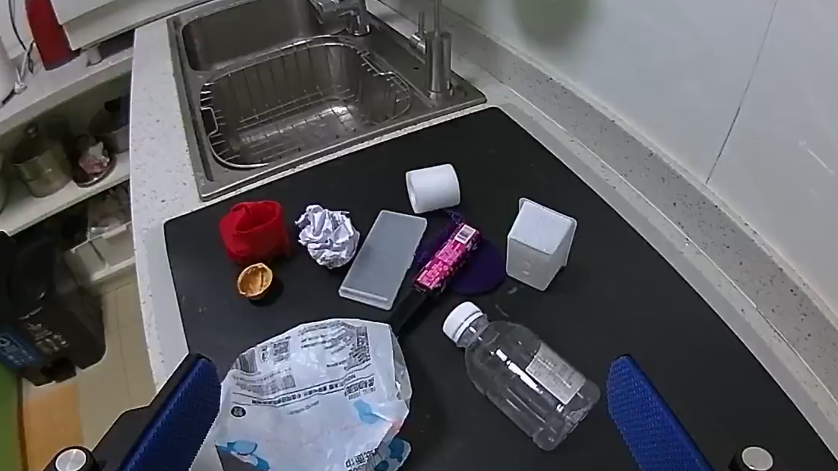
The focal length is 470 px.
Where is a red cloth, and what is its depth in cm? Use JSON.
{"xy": [251, 227], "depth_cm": 40.7}
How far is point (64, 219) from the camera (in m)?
1.266
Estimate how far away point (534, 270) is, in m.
0.388
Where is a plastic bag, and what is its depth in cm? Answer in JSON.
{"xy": [315, 406], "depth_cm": 30.2}
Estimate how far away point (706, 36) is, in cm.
34.4
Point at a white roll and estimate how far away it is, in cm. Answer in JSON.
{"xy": [429, 186], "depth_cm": 45.3}
